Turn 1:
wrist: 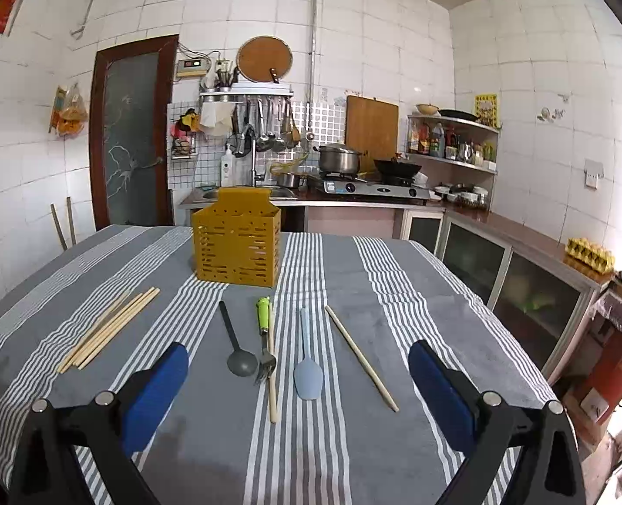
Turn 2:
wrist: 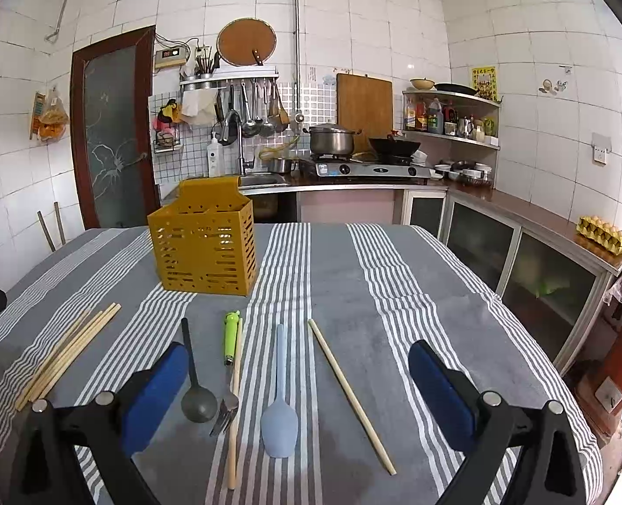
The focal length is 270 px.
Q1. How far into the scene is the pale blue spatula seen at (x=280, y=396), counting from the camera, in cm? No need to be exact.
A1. 23

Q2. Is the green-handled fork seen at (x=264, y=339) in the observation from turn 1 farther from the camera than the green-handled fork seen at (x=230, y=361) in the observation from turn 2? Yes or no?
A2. Yes

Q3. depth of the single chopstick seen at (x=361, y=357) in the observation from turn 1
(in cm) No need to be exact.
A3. 31

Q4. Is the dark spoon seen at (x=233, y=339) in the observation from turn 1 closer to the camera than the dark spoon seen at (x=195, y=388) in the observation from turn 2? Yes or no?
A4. No

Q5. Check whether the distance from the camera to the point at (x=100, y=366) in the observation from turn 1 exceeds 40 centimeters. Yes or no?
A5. No

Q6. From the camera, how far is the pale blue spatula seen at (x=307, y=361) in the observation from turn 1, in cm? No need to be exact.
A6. 30

